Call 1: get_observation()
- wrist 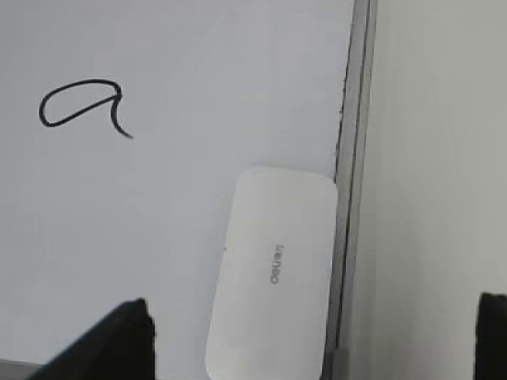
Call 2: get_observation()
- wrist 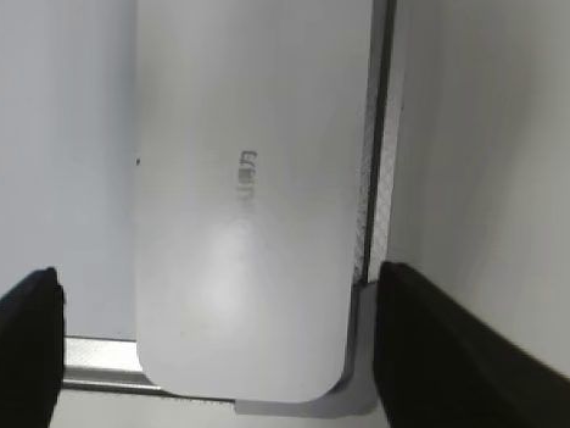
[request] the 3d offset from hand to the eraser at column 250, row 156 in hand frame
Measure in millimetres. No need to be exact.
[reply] 11 mm right, 9 mm up, 59 mm forward
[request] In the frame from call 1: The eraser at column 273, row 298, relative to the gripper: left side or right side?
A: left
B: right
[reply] A
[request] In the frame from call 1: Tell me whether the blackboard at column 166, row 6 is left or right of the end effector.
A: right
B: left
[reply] B
